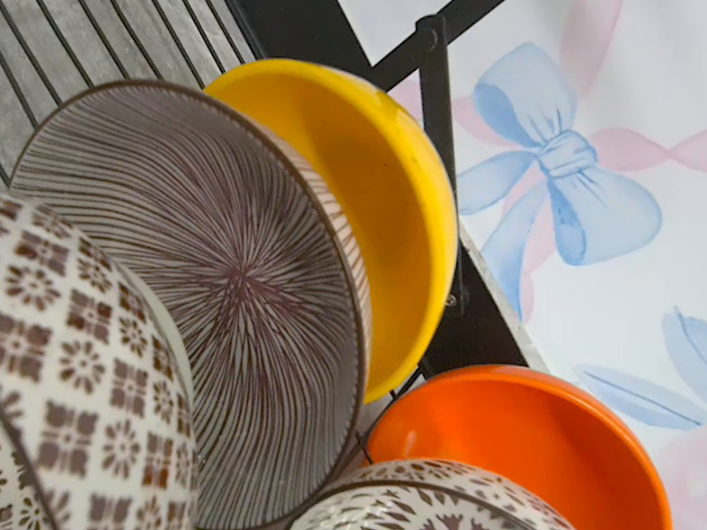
A string stretched from the surface at [685, 13] to the surface at [182, 443] would measure 37.7 cm.
A string stretched from the surface at [296, 262] to the surface at [576, 473] would measure 14.2 cm.
A string stretched from the surface at [509, 260] to the surface at [645, 279] would measure 8.3 cm.
